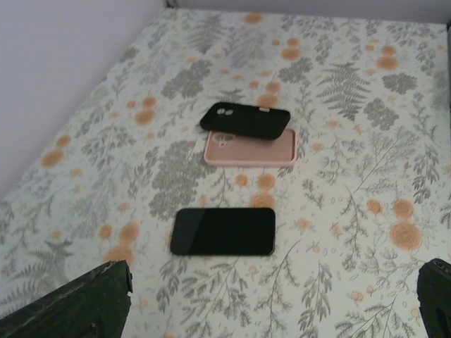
approach-axis distance from fingertips to the black phone seen at 230,232 (inches): 11
forward reach from the jaw tips to the pink case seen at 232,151 (inches): 16
fingertip-to-pink case lateral offset (inches): left: 3
sideways alignment to the black phone seen at 230,232 (inches): left: 2
